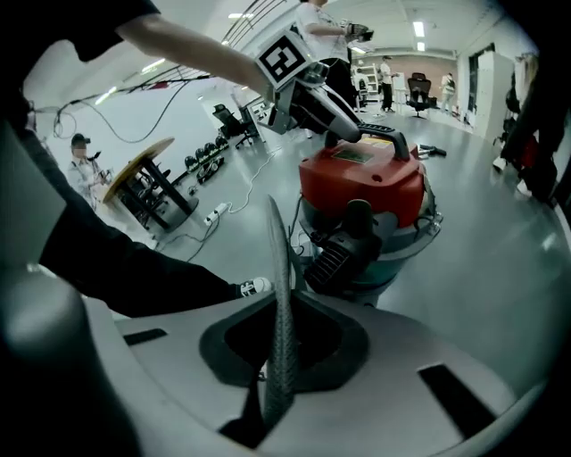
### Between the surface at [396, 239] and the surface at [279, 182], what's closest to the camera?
The surface at [396, 239] is closer to the camera.

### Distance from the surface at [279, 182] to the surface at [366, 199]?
101.4 cm or so.

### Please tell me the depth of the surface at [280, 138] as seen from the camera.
I'd estimate 209.8 cm.

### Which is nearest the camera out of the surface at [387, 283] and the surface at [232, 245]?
Pretty sure it's the surface at [387, 283].

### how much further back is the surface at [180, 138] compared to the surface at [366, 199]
Estimated 249.4 cm.

